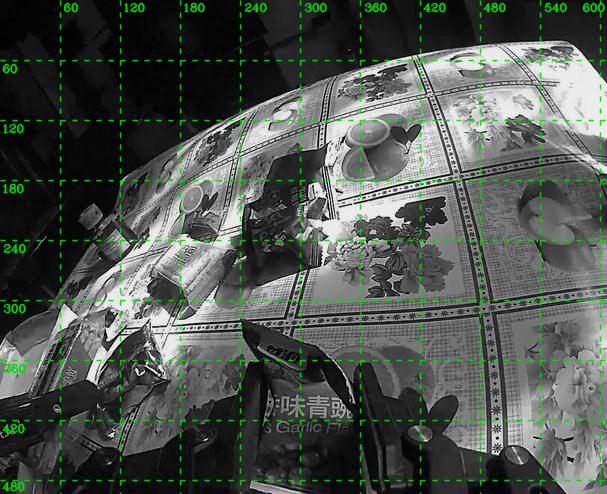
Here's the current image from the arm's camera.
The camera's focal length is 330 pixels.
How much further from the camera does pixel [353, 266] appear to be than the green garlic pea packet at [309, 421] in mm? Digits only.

129

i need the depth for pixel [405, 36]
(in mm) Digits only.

1668

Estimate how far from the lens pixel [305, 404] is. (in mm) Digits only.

100

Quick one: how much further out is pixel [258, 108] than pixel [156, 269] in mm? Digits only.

158

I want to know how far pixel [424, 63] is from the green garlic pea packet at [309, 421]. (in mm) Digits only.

412

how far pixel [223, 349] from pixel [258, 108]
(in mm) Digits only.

381

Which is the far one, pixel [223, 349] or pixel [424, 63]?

pixel [424, 63]

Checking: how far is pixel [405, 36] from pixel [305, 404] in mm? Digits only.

2178

